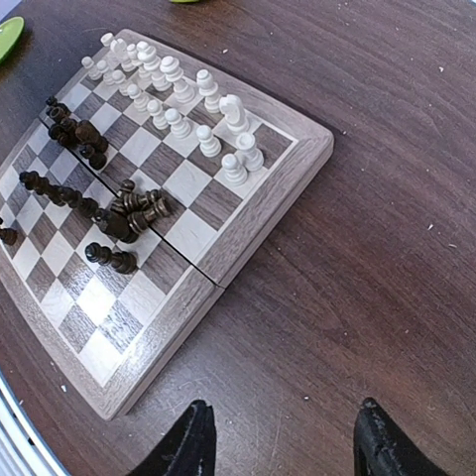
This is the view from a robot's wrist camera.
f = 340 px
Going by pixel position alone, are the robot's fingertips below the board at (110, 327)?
Yes.
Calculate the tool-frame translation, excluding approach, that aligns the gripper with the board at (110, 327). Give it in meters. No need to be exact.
It's 0.13m left and 0.07m down.
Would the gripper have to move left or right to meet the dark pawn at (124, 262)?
Easy: left.
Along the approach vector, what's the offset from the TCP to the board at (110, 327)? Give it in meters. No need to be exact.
Approx. 0.12m.
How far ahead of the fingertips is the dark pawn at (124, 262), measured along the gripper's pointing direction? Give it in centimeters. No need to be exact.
Roughly 13cm ahead of the tips.
